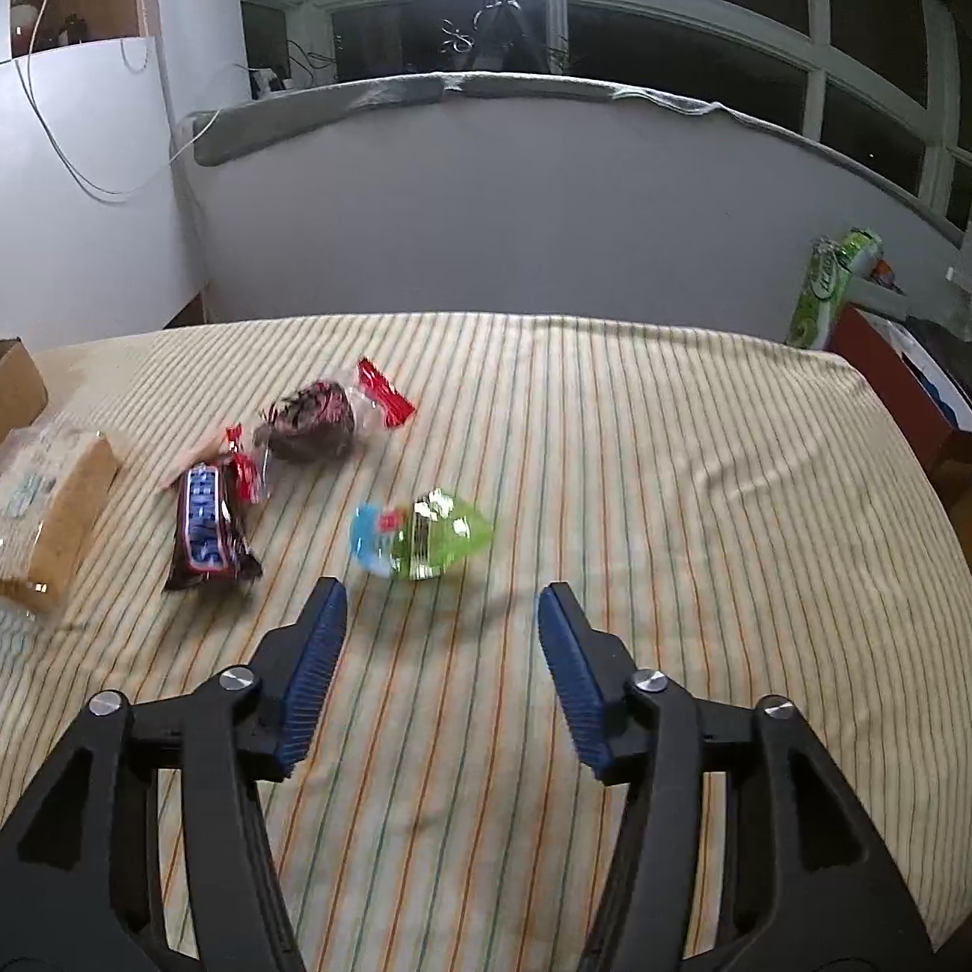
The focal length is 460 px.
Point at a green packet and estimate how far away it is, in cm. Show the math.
Location: (430, 533)
Opposite edges: (350, 550), (493, 521)
Size in pixels = sqrt((493 - 350)^2 + (550 - 521)^2) = 146 px
True size: about 5.5 cm
Distance = focal length * true size / size in pixels = 460 * 5.5 / 146 = 17.3 cm
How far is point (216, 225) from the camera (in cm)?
64.2
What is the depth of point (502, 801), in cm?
11.0
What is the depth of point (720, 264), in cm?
59.8
